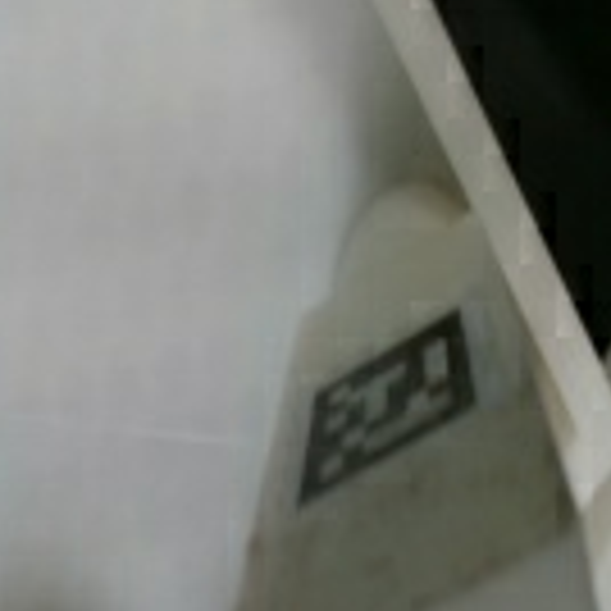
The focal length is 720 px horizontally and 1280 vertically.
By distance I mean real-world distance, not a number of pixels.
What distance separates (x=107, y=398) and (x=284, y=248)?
40mm

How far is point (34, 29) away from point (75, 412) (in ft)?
0.138

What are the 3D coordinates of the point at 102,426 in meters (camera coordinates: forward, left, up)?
(0.150, 0.041, -0.014)

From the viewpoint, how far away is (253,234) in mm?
141

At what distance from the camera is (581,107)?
0.127 meters

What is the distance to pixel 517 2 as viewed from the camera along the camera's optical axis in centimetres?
12.6

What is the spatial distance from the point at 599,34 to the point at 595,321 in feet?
0.099

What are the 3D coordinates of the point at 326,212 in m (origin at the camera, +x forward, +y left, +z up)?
(0.138, -0.004, 0.010)

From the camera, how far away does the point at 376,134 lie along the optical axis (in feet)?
0.442

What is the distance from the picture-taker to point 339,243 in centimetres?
13.9

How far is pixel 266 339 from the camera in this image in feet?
0.470

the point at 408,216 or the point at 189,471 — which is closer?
the point at 408,216

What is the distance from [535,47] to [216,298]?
6.6 centimetres

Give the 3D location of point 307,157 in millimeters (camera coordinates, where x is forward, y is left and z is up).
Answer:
(137, 0, 16)

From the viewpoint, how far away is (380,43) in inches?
5.21

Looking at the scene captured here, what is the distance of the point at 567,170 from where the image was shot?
0.129 m

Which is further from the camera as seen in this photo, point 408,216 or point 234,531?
point 234,531

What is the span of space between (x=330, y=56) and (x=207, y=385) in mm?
44

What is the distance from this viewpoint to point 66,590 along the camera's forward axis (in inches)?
6.17

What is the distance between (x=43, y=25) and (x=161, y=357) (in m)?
0.041
